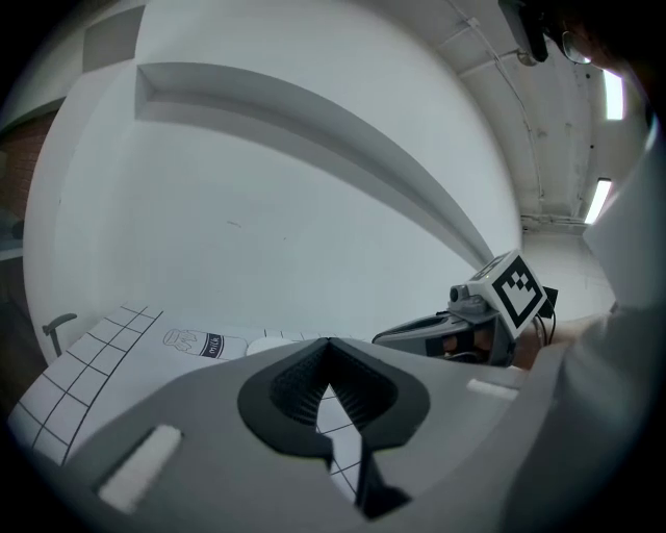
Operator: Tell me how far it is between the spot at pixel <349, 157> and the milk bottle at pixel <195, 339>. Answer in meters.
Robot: About 0.769 m, straight-line.
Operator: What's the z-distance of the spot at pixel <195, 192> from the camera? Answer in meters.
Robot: Around 0.377 m.
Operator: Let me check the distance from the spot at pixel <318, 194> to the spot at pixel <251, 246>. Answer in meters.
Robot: That's roughly 0.297 m.
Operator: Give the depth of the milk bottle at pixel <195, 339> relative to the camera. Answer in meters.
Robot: Somewhere near 0.274 m.
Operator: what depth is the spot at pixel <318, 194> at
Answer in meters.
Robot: About 0.538 m from the camera.
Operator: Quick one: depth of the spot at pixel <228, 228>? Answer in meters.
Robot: About 0.441 m.
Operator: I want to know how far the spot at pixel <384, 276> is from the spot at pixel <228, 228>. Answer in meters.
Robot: The distance is about 0.667 m.
